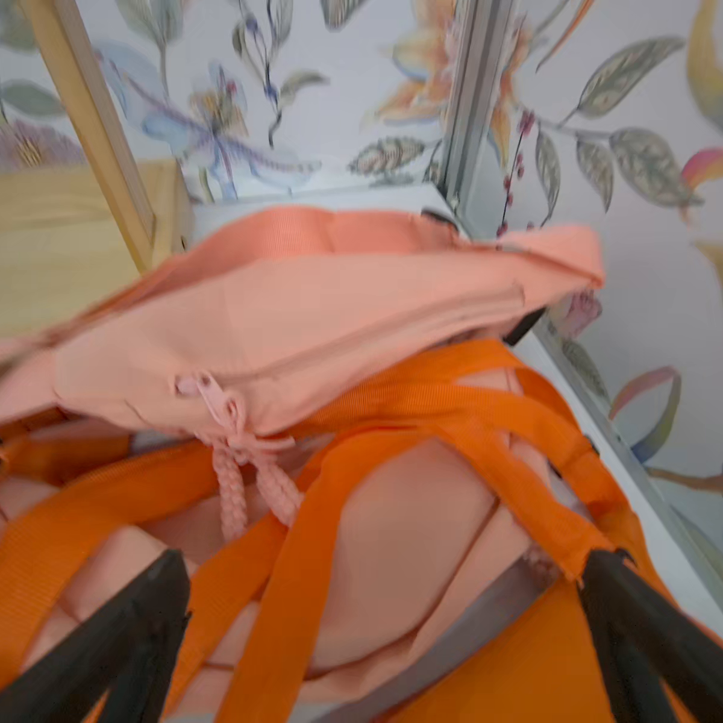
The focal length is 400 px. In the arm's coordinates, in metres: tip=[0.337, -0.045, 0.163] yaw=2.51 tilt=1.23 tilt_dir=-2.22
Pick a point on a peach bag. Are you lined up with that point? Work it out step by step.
Peach bag: at (320, 326)
Spot straight below the gripper: (371, 650)
Offset right in the picture ~ -0.037 m
Offset up in the picture ~ 0.154 m
Picture right, in the arm's axes = (cos(yaw), sin(yaw)) = (cos(2.51), sin(2.51)) = (-0.807, 0.590)
Picture up, in the arm's axes = (-sin(yaw), cos(yaw)) = (-0.590, -0.807)
Move = offset right * picture right + offset up * picture up = -0.037 * (-0.807, 0.590) + 0.154 * (-0.590, -0.807) = (-0.061, -0.146) m
New position = tip + move = (0.337, -0.045) + (-0.061, -0.146) = (0.276, -0.191) m
Distance to move = sqrt((-0.061)**2 + (-0.146)**2) = 0.158 m
Lined up (within 0.02 m)? 0.158 >= 0.02, so no
